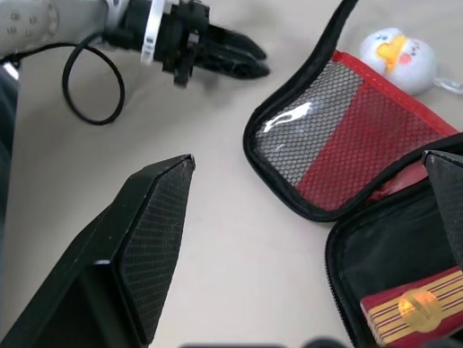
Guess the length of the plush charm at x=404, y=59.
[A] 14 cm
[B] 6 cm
B
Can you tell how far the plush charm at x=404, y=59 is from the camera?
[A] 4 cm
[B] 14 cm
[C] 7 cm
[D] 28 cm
D
